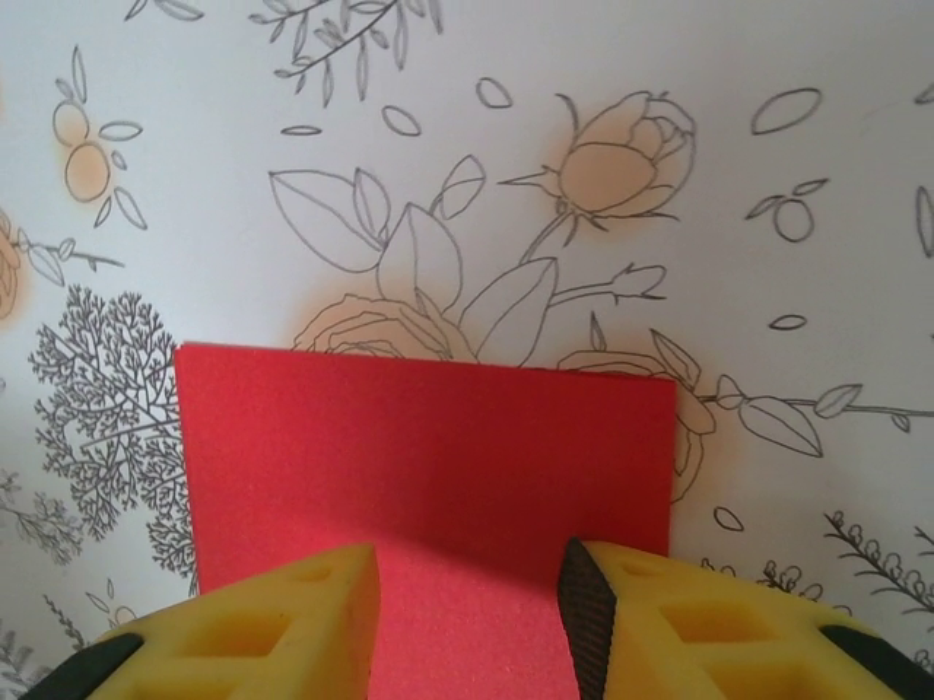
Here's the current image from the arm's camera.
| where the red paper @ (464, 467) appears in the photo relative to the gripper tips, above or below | above |
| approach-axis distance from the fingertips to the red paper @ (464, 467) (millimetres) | 9 |
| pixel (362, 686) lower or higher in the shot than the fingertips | lower |
